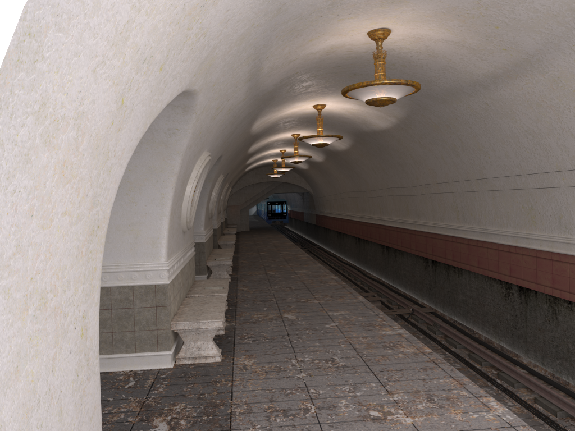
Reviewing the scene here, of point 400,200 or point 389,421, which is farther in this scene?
point 400,200

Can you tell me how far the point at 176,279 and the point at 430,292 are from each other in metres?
8.35

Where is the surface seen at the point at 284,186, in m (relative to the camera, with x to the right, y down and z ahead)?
(-0.17, -1.91, 32.94)

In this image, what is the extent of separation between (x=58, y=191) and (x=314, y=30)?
4.32 m

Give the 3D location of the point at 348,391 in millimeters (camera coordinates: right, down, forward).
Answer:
(599, 1721, 4853)

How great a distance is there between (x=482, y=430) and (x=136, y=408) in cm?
302

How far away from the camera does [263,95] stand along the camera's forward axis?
7997 mm

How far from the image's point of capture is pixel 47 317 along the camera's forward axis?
2176 millimetres

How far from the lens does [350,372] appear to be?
17.7 ft

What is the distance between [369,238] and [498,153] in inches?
407

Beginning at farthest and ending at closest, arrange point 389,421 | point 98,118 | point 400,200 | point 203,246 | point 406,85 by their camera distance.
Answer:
point 400,200 > point 203,246 > point 406,85 > point 389,421 > point 98,118

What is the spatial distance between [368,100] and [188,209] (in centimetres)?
282

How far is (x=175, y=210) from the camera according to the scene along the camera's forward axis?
613 centimetres

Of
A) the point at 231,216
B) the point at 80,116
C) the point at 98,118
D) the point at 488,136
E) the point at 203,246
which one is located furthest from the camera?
the point at 231,216

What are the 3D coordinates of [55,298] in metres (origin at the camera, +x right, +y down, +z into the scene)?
(-1.05, 0.38, 2.26)

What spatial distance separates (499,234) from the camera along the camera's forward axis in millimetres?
9123

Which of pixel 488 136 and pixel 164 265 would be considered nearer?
pixel 164 265

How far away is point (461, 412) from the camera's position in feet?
14.1

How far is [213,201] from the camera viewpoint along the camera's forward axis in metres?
12.8

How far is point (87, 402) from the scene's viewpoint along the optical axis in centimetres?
275

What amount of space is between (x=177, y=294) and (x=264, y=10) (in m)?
3.84

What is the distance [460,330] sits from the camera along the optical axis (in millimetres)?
10508

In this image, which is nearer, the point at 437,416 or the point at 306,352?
the point at 437,416
